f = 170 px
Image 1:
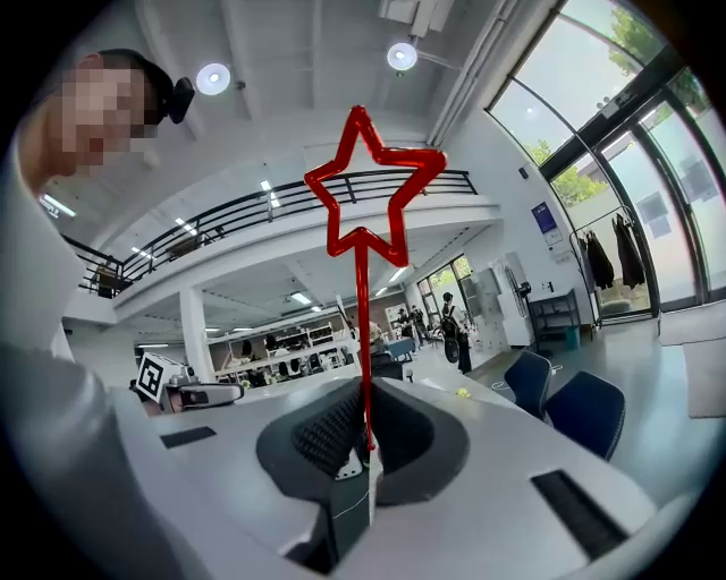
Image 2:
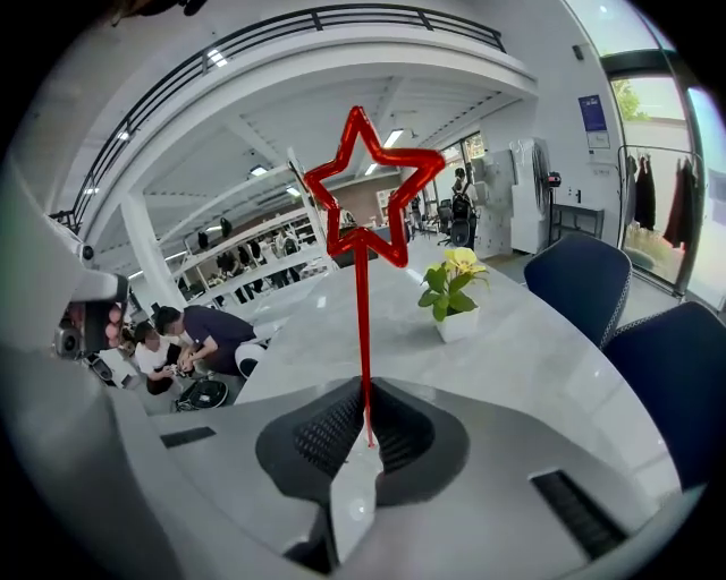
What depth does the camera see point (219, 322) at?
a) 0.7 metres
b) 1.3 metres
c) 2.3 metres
b
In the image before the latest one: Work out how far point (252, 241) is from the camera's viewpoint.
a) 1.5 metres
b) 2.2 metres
b
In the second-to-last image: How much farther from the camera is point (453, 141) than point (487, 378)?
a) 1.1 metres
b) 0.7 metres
a
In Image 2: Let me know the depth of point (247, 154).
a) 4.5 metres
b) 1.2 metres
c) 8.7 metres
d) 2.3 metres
d
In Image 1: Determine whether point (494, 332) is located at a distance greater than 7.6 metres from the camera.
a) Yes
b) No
b
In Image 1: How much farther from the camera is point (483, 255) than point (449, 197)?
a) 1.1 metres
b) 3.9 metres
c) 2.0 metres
a
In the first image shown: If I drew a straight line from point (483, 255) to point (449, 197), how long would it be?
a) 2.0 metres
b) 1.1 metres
a
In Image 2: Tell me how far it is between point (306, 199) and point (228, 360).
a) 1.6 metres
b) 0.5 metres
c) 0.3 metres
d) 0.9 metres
a
